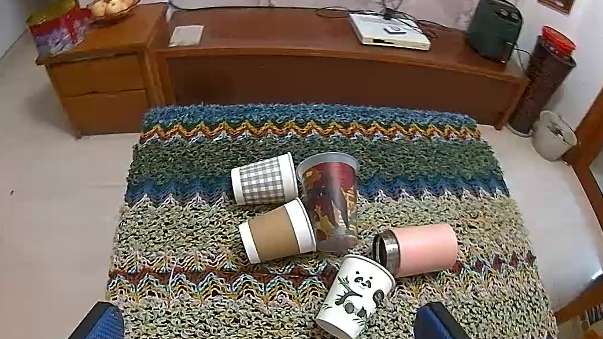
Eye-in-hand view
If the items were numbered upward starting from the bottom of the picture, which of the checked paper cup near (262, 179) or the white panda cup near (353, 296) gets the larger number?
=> the checked paper cup
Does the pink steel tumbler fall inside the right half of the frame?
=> yes
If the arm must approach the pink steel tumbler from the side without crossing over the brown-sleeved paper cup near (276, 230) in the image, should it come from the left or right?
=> right
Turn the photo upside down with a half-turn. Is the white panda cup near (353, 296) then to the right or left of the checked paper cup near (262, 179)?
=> left
